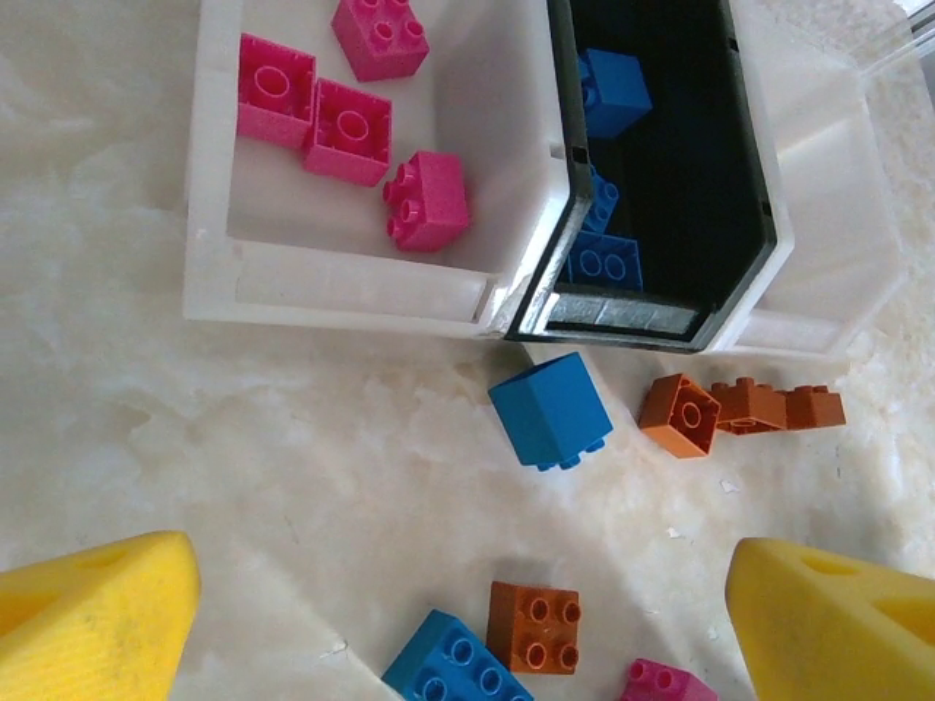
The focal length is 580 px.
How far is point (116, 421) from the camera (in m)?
0.190
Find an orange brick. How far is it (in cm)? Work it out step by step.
Pixel: (533, 627)
Edges: (489, 626), (577, 632)
Apparent size = sqrt((577 - 489)^2 + (632 - 626)^2) = 88 px
Physical size: about 3.6 cm
Distance = focal length * physical size / apparent size = 580 * 3.6 / 88 = 23.7 cm
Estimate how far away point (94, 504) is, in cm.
18.2
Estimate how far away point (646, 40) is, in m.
0.308
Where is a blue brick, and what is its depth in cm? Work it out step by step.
Pixel: (551, 414)
Edges: (531, 368), (575, 465)
Apparent size = sqrt((575 - 531)^2 + (465 - 368)^2) = 107 px
Physical size: about 4.5 cm
Distance = focal length * physical size / apparent size = 580 * 4.5 / 107 = 24.4 cm
